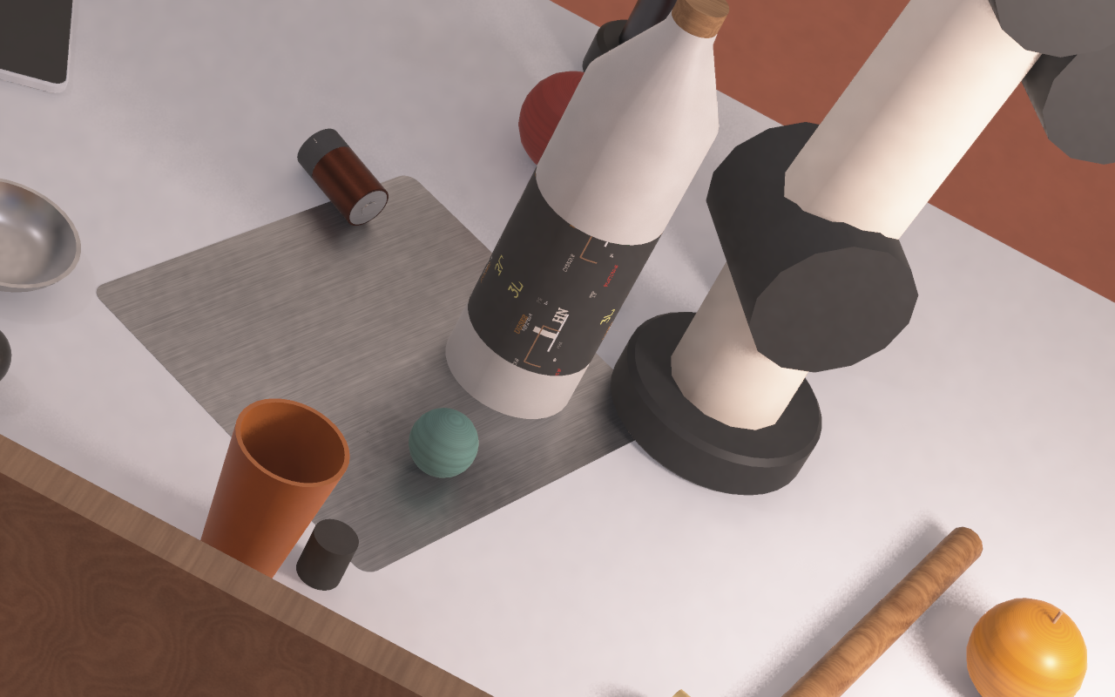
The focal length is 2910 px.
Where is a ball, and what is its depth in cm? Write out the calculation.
Pixel: (443, 443)
Edges: (408, 443), (477, 443)
Size in the image = 477 − 408 = 69 px
Physical size ≈ 4.2 cm
Distance from the camera = focal length × physical size ÷ size in the image = 2910 × 4.2 ÷ 69 = 177.1 cm
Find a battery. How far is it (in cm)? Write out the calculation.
Pixel: (342, 177)
Edges: (309, 137), (375, 216)
Size in the image = √((375 − 309)² + (216 − 137)²) = 103 px
Physical size ≈ 7.0 cm
Distance from the camera = focal length × physical size ÷ size in the image = 2910 × 7.0 ÷ 103 = 197.8 cm
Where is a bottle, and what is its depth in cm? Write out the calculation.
Pixel: (591, 215)
Edges: (535, 167), (662, 232)
Size in the image = √((662 − 535)² + (232 − 167)²) = 143 px
Physical size ≈ 8.7 cm
Distance from the camera = focal length × physical size ÷ size in the image = 2910 × 8.7 ÷ 143 = 177.0 cm
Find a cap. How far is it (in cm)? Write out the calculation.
Pixel: (327, 554)
Edges: (311, 587), (343, 523)
Size in the image = √((343 − 311)² + (587 − 523)²) = 72 px
Physical size ≈ 4.1 cm
Distance from the camera = focal length × physical size ÷ size in the image = 2910 × 4.1 ÷ 72 = 165.7 cm
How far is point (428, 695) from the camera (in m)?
1.209
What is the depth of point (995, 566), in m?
1.938
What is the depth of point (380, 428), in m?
1.796
